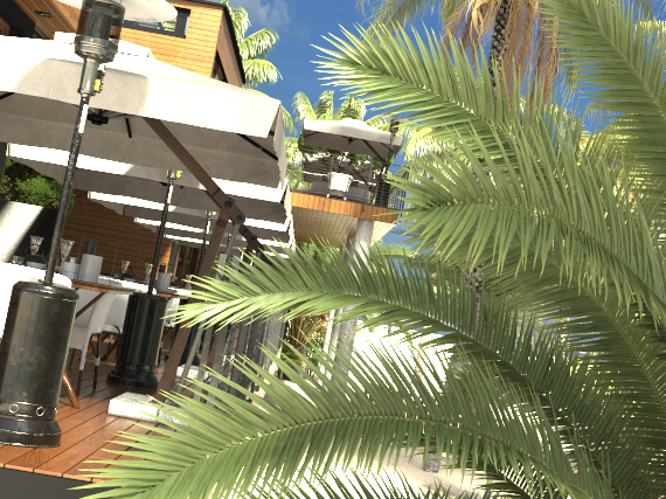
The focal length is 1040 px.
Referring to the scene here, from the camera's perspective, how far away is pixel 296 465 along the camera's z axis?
294 cm

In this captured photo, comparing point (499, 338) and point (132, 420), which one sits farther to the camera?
point (132, 420)

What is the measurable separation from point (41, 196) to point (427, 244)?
12080 millimetres

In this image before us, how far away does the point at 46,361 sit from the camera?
4783 millimetres

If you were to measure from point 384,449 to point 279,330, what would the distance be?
15546 millimetres

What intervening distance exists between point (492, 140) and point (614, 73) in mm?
1137

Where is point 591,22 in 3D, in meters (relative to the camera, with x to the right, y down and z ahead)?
(1.22, -1.07, 4.80)

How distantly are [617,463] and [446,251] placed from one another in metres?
1.68

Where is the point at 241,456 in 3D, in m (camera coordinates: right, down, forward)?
(-0.26, 0.58, 2.95)

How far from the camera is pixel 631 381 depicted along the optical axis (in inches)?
178

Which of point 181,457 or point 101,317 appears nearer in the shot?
point 181,457

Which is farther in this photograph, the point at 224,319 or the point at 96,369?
the point at 96,369

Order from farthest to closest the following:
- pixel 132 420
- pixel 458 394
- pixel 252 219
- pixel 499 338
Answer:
1. pixel 252 219
2. pixel 132 420
3. pixel 499 338
4. pixel 458 394

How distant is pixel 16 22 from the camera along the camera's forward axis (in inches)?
356

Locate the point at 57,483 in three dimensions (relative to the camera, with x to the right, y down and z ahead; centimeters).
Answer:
(-111, 94, 425)

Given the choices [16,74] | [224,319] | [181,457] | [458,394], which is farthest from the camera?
[16,74]

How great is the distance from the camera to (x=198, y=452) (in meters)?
2.96

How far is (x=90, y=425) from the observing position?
224 inches

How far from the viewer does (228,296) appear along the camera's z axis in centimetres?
450

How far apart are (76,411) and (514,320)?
2963mm

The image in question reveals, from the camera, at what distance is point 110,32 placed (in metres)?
5.10

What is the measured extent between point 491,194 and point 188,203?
8819mm

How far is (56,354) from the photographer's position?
15.8 ft
